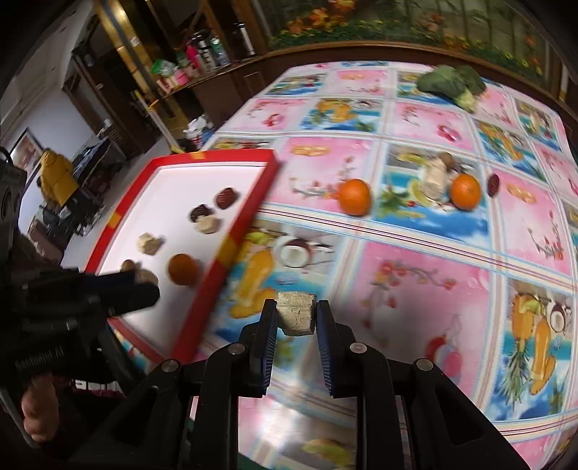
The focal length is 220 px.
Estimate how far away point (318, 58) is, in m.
0.925
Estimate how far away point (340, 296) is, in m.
0.172
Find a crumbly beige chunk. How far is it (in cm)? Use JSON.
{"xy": [296, 312], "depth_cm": 11.5}
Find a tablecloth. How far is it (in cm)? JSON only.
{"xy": [415, 289], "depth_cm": 15.7}
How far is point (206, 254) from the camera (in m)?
0.223
